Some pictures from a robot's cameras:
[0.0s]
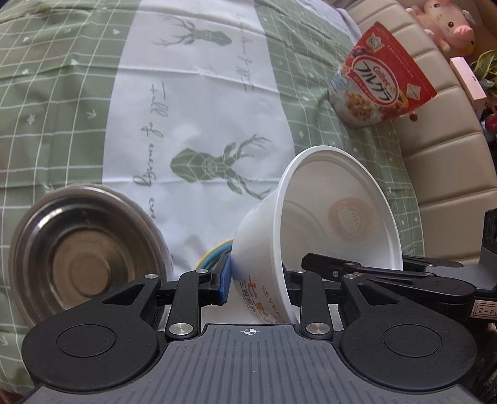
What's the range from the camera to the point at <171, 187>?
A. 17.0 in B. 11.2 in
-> B
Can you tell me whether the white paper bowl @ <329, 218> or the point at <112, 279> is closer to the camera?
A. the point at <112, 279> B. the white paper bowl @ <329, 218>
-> B
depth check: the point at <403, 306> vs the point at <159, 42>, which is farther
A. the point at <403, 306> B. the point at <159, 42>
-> B
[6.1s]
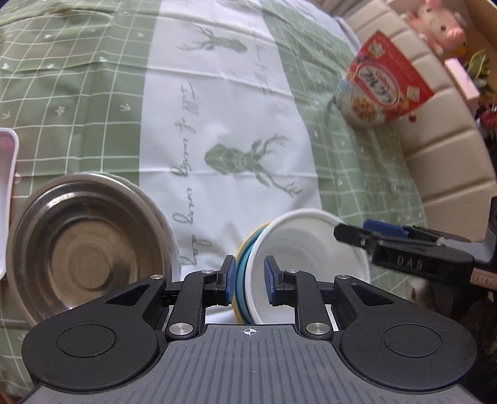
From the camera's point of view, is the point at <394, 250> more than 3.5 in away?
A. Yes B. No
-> A
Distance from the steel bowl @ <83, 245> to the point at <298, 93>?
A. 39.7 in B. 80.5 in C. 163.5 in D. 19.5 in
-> D
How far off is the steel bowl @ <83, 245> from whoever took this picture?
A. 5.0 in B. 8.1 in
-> B
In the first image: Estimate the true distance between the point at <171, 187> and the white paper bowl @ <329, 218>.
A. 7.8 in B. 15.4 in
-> A
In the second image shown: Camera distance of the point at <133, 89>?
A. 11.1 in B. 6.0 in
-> A
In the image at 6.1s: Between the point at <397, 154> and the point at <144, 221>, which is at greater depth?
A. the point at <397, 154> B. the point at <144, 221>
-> A
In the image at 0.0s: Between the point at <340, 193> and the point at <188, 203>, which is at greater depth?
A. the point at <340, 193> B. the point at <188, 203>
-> B
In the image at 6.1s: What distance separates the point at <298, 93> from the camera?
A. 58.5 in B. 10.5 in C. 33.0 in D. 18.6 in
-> D
